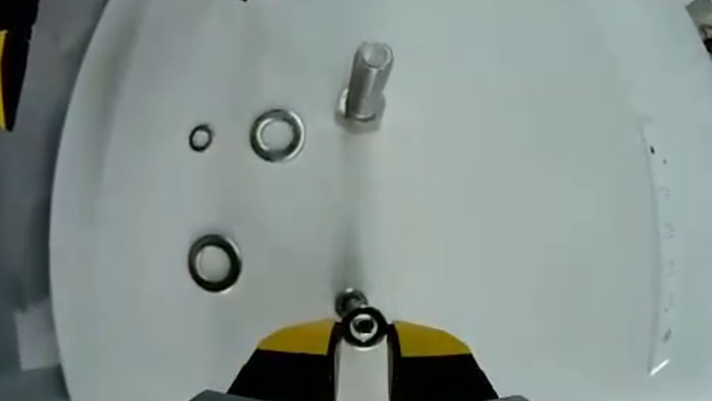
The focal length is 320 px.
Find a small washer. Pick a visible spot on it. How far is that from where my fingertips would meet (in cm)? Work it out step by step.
Where the fingertips would meet: pixel (361, 329), depth ~ 12.5 cm
Small washer: pixel (277, 115), depth ~ 20.1 cm
Ahead = object depth - fingertip depth = 20.1 - 12.5 = 7.6 cm
Right of the fingertips ~ -5.2 cm
Down from the fingertips ~ -10.6 cm
Distance = sqrt(ahead**2 + right**2 + down**2) = sqrt(7.6**2 + (-5.2)**2 + (-10.6)**2) = 14.0 cm
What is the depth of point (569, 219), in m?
0.207
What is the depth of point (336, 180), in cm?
19.6
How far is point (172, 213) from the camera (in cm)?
18.2
